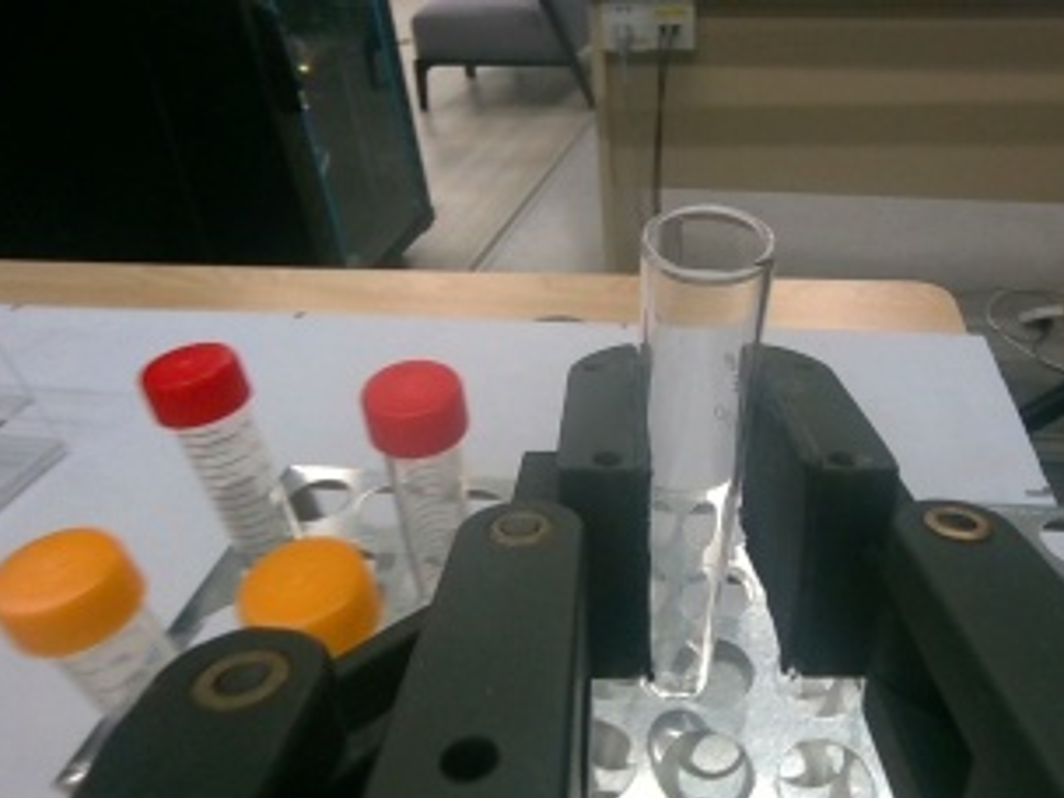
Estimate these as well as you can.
Of the orange cap @ (64, 589) and the red cap @ (411, 393), the camera is farther from the red cap.
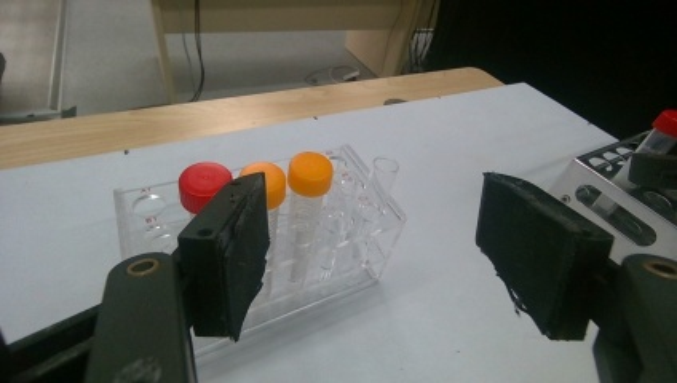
Of the red cap @ (205, 177) and the orange-capped plastic tube @ (312, 169), the camera is farther from the orange-capped plastic tube.
